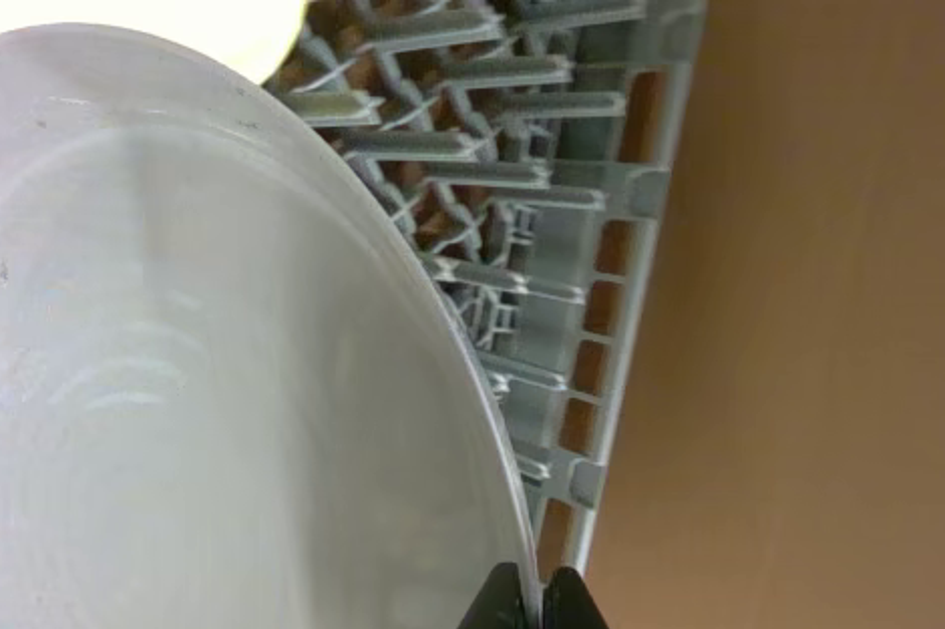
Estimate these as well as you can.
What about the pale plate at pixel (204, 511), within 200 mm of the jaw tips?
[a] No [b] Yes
[b] Yes
